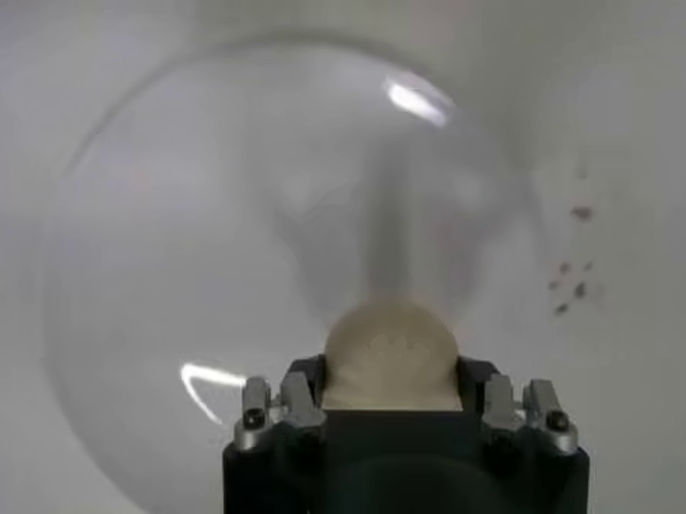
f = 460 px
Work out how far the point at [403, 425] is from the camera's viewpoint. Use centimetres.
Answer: 15.2 centimetres.
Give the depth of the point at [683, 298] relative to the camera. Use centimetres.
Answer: 32.4 centimetres.
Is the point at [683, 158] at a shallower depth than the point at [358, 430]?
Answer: No.
